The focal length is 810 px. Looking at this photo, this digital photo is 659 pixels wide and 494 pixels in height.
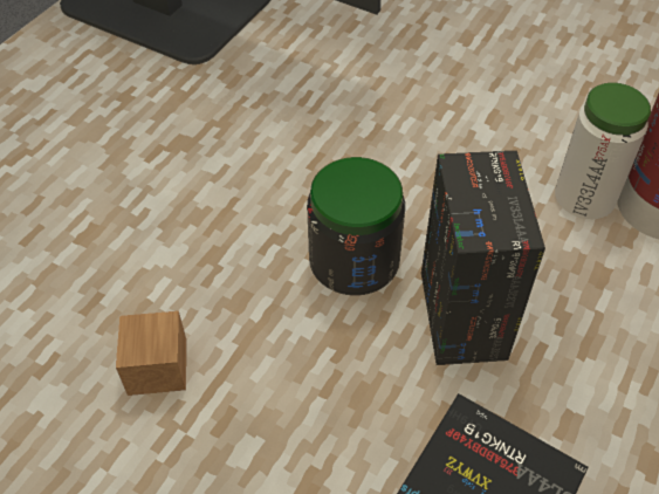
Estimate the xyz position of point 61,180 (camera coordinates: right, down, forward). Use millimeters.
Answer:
(-270, -67, 827)

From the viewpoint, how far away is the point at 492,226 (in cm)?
58.2

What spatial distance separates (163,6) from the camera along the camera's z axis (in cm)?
96.4

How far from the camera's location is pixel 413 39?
0.961 m

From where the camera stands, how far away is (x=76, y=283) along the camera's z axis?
2.465 feet

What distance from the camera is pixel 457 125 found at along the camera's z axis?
872mm

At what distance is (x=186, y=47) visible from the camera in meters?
0.936

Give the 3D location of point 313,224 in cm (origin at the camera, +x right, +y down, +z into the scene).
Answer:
(-1.4, -1.9, 68.6)

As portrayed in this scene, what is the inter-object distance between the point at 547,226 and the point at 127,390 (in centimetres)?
41.7

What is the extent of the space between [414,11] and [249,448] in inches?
23.21

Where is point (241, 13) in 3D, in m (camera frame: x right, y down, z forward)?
(-0.106, -0.282, 0.975)

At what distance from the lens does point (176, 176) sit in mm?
830

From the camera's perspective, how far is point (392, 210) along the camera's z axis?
668 millimetres

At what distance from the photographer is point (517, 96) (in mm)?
900
